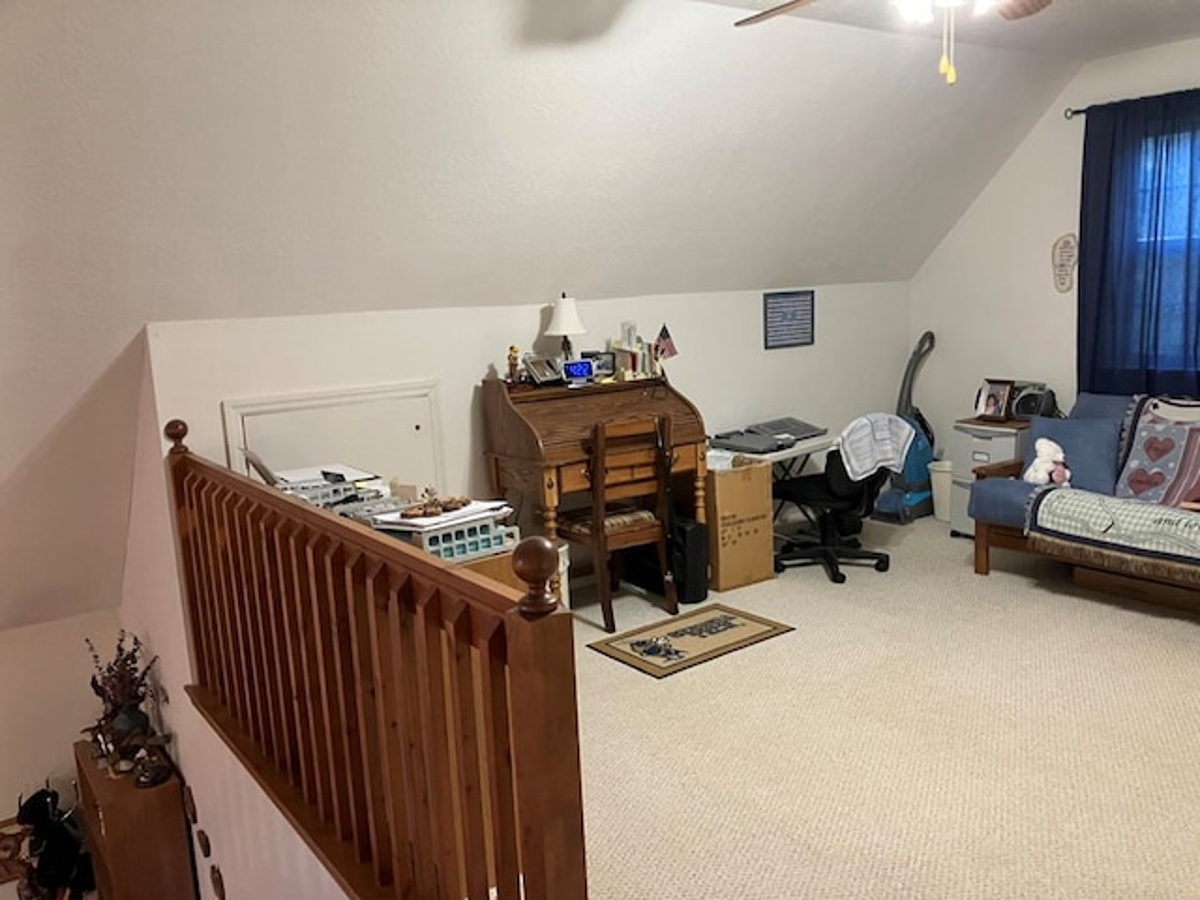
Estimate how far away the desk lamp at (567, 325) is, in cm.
407.0
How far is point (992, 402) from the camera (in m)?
5.285
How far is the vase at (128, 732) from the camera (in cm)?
365.2
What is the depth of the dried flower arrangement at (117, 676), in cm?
372.7
